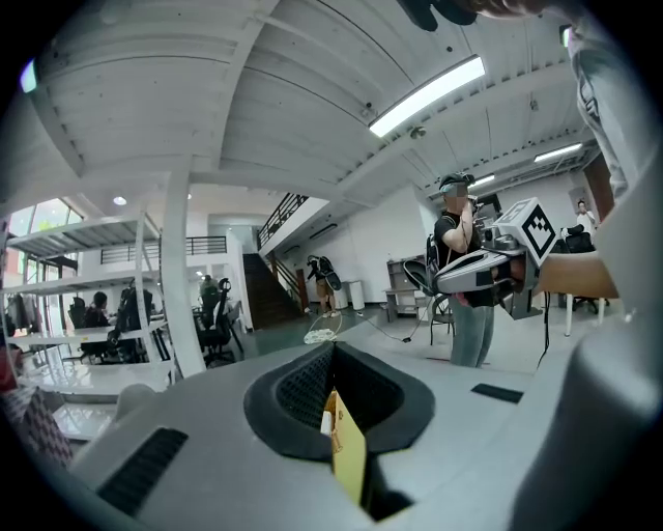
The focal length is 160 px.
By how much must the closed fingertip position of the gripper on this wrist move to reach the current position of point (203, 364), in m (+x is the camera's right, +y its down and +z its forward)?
(-1.353, 0.979, 1.080)

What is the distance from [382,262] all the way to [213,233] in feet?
24.382

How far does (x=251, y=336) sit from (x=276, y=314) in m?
1.152

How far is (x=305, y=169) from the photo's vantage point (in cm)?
220.3

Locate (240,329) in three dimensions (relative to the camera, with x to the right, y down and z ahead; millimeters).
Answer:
(-2199, 1527, 3288)

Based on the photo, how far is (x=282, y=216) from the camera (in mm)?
5079

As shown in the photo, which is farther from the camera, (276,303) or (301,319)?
(276,303)

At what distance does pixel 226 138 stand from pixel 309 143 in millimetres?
1001

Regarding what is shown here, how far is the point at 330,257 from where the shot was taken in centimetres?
488.6

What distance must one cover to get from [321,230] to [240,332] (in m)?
3.281

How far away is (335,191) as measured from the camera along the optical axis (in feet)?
8.775

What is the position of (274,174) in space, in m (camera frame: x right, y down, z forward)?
(-0.838, -1.304, 1.979)

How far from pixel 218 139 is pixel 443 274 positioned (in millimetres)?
2068

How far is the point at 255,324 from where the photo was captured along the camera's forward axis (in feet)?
10.534

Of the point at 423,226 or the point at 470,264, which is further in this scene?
the point at 423,226

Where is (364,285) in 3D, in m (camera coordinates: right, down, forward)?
(0.838, 0.533, 4.085)

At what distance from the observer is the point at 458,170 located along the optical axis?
2.491 metres

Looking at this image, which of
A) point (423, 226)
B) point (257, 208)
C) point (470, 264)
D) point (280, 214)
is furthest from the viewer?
point (257, 208)

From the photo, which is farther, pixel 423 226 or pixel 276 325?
pixel 276 325

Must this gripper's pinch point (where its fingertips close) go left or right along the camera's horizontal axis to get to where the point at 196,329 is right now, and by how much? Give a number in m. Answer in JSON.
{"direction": "left", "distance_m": 1.528}

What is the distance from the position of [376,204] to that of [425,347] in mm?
3144

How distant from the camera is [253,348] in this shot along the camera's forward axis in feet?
6.848

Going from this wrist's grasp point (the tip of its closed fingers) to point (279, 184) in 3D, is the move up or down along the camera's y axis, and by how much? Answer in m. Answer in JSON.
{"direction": "up", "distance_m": 1.242}

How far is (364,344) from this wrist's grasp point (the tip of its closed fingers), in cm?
260.5

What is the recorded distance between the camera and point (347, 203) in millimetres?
3680

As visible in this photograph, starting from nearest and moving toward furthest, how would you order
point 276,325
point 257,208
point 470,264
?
point 470,264 < point 276,325 < point 257,208

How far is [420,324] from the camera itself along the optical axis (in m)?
2.679
